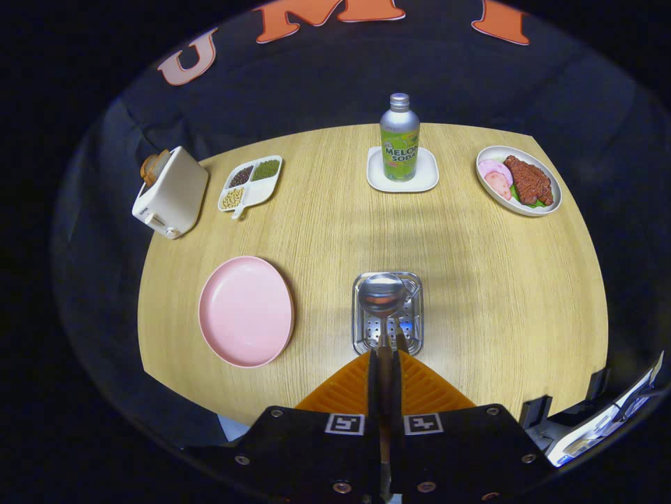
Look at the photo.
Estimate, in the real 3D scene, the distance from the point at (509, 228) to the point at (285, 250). 38.8 centimeters
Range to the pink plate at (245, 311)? 36.0 centimeters
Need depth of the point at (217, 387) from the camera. 32.6 centimeters
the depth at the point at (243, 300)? 36.9 centimeters
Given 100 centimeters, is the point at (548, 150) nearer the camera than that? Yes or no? yes
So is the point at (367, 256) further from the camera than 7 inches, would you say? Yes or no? yes
